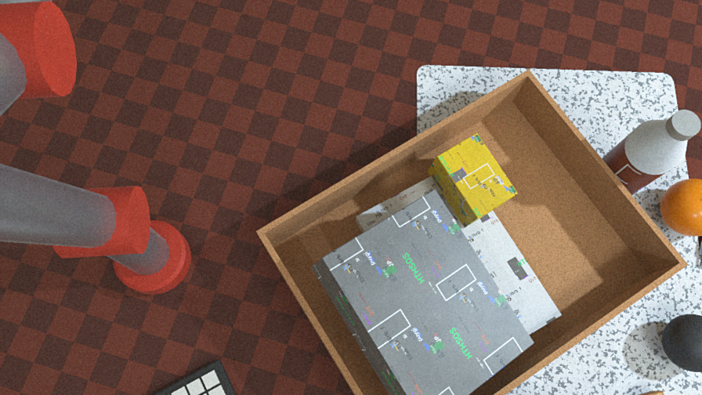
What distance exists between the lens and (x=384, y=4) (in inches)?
34.53

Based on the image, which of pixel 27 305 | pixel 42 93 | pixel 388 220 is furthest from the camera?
pixel 27 305

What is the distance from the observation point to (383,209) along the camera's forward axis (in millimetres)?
753

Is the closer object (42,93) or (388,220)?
(42,93)

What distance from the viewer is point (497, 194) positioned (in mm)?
684

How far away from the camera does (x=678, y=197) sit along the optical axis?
732 mm

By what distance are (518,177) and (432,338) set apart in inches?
11.08

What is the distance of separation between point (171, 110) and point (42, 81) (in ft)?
1.354

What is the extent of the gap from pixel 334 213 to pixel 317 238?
0.040m

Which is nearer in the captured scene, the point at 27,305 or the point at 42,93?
the point at 42,93

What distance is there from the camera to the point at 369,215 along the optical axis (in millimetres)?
750

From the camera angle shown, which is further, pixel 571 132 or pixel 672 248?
pixel 571 132

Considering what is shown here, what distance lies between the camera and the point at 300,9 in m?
0.872

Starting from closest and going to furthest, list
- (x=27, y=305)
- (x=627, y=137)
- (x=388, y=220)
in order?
(x=388, y=220), (x=627, y=137), (x=27, y=305)

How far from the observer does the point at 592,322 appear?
2.219ft

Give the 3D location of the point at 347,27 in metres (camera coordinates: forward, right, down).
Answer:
(0.864, -0.005, -0.247)

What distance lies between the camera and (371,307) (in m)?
0.612

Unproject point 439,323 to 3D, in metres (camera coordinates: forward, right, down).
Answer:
(0.626, 0.093, 0.132)

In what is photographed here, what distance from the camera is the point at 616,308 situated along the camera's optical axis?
669mm

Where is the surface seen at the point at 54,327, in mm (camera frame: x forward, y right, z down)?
(728, -362, 158)

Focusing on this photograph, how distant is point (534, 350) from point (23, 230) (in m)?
0.572

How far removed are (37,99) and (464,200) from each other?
0.595m

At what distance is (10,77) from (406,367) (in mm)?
432
